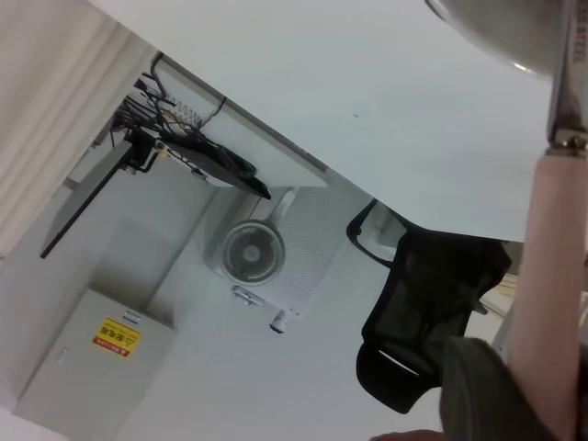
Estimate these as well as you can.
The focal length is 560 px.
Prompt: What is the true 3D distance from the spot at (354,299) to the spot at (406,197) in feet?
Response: 6.1 ft

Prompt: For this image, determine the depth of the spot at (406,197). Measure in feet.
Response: 2.0 ft

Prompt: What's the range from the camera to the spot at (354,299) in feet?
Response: 7.9 ft

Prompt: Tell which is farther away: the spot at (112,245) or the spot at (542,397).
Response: The spot at (112,245)

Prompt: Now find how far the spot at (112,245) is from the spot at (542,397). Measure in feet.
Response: 7.3 ft

